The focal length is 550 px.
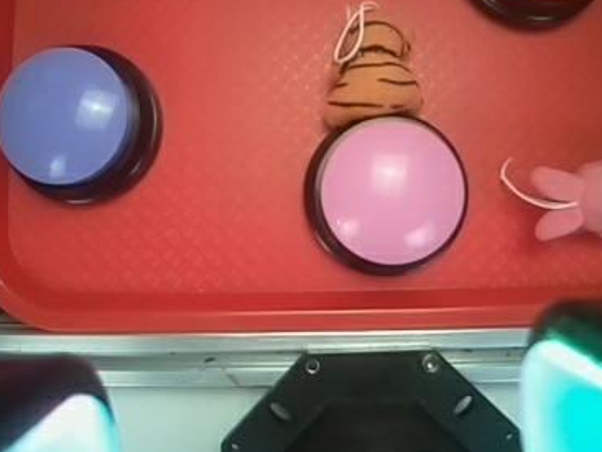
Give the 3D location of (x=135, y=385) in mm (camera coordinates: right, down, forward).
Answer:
(-90, 87, 301)

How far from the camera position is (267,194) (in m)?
0.296

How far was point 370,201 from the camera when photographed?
0.860ft

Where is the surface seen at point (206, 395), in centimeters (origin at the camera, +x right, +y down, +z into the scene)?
(-5.2, 9.2, 30.1)

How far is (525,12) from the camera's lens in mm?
281

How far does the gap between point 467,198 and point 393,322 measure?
7.5 cm

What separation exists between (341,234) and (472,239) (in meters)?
0.079

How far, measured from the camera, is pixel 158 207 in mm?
298

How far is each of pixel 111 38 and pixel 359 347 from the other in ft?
0.714

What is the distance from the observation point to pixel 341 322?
28.4 centimetres

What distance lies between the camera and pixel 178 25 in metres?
0.297

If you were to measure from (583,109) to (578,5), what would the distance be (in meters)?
0.057

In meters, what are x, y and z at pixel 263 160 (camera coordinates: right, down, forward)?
(-0.020, -0.036, 0.296)

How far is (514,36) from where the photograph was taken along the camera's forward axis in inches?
11.45

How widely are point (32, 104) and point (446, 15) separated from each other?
22.3 cm

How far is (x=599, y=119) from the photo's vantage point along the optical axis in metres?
0.289

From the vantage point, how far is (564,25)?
29.0 cm

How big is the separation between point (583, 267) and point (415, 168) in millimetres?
115
